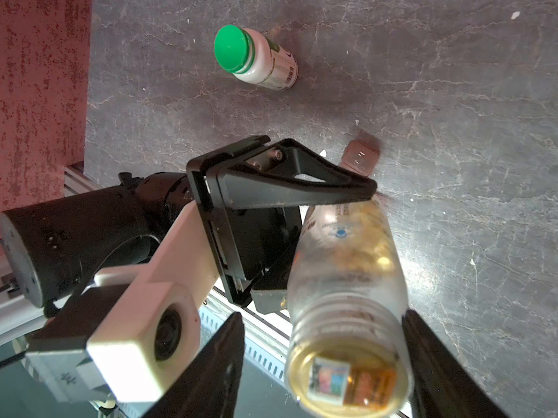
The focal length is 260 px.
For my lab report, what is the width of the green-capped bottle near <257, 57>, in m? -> About 0.050 meters.
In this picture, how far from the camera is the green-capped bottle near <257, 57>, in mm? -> About 266 millimeters.
